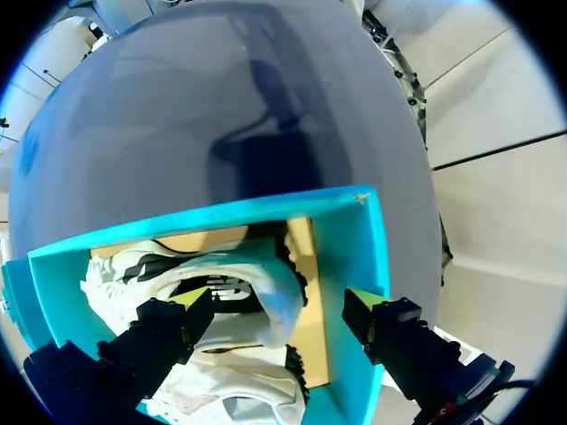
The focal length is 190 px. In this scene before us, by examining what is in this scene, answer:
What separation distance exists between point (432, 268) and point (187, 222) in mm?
363

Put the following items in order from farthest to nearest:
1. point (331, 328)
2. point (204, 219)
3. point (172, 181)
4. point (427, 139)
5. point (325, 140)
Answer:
point (427, 139) → point (325, 140) → point (172, 181) → point (331, 328) → point (204, 219)

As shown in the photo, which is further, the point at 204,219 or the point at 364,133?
the point at 364,133

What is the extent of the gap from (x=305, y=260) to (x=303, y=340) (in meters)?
0.117

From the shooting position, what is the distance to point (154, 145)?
0.218 metres

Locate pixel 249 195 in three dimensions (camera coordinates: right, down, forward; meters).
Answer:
(-0.040, -0.020, 0.229)

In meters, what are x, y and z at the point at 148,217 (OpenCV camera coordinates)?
(-0.181, 0.006, 0.214)

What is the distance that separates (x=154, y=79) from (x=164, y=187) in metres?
0.213

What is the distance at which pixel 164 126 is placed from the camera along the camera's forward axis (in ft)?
0.724

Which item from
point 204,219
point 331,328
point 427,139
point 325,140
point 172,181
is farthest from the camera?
point 427,139

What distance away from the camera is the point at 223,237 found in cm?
21.9

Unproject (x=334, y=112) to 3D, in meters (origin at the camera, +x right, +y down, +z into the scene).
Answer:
(0.074, -0.145, 0.246)

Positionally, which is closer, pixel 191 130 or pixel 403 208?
pixel 191 130

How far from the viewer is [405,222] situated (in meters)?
0.250

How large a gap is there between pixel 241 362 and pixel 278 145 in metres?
0.278

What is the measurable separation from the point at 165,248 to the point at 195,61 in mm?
306

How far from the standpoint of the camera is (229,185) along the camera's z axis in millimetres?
227

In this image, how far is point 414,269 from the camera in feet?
0.817

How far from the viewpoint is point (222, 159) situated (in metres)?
0.227

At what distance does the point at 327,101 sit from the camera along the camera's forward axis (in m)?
0.246

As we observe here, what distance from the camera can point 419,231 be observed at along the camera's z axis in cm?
25.3

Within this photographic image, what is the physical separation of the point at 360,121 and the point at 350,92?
0.056 meters

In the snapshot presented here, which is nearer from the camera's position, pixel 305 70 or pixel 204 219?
pixel 204 219
